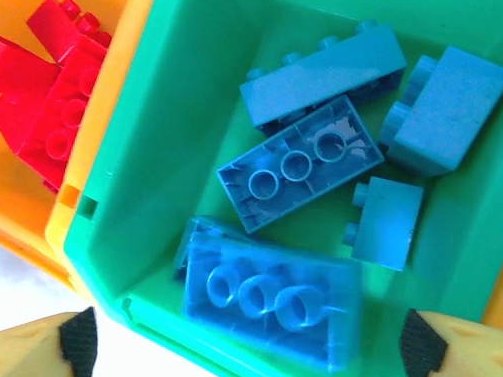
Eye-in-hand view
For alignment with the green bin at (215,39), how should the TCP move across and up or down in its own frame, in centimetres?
Left 1.2 centimetres, then up 5.6 centimetres

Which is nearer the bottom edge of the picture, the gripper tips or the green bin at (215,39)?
The gripper tips

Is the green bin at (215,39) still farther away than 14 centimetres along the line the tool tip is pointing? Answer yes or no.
No

